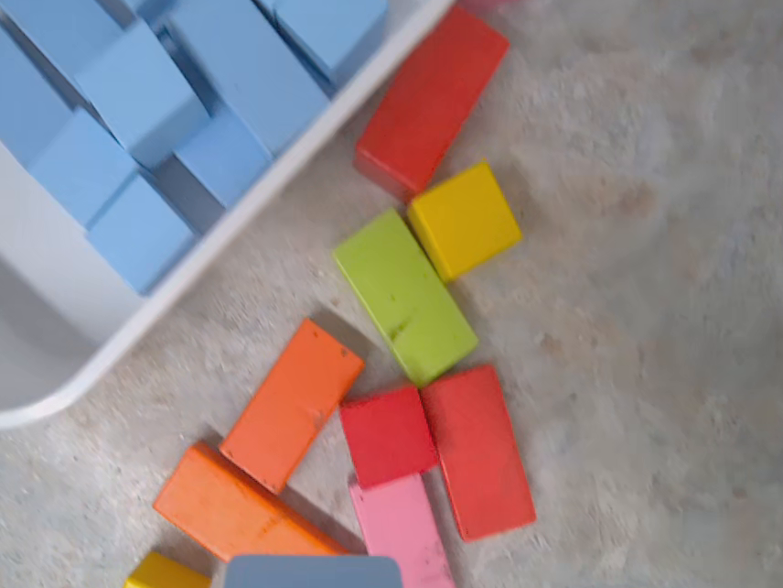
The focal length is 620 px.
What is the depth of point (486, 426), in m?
0.239
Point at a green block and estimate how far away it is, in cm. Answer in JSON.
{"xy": [388, 270], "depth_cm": 23.9}
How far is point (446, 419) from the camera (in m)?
0.240
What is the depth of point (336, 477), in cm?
25.6
